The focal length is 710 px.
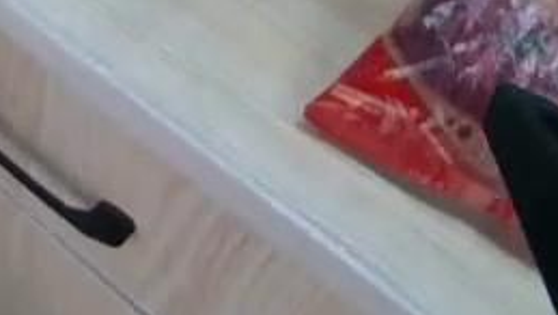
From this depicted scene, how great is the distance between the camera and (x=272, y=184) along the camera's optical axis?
0.26 m

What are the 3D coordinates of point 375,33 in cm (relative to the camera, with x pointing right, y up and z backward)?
(4.1, 5.4, -32.1)

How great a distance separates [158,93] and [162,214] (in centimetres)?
5.5

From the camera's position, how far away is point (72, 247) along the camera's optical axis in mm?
377

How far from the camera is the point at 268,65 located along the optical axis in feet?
0.97

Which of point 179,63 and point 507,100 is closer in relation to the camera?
point 507,100

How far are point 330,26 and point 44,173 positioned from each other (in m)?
0.15

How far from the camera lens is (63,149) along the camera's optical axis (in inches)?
12.27

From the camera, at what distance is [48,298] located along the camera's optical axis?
469 millimetres

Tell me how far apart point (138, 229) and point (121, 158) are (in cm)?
4.5

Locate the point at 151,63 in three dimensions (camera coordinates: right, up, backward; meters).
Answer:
(-0.051, 0.037, -0.281)

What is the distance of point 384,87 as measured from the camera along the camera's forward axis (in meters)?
0.26

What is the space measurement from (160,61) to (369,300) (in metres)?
0.12

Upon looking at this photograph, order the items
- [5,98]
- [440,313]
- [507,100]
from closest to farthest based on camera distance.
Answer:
[507,100] < [440,313] < [5,98]

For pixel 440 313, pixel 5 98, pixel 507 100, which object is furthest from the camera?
pixel 5 98

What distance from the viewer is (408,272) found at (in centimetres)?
25.6

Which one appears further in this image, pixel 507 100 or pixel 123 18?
pixel 123 18

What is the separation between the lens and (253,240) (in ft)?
0.89

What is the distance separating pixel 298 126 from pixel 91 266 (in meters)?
0.17

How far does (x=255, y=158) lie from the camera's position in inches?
10.57

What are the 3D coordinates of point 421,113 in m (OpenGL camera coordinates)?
(0.049, 0.015, -0.259)

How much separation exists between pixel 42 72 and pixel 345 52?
129 mm
